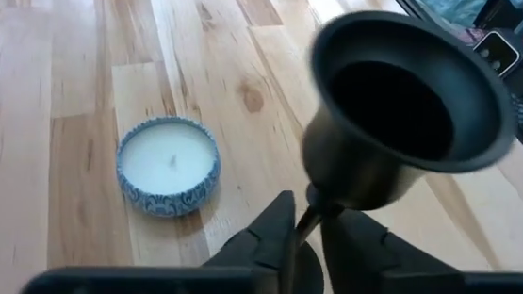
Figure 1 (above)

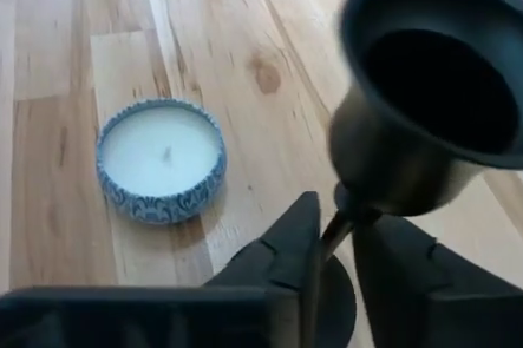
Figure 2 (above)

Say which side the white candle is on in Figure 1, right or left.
left

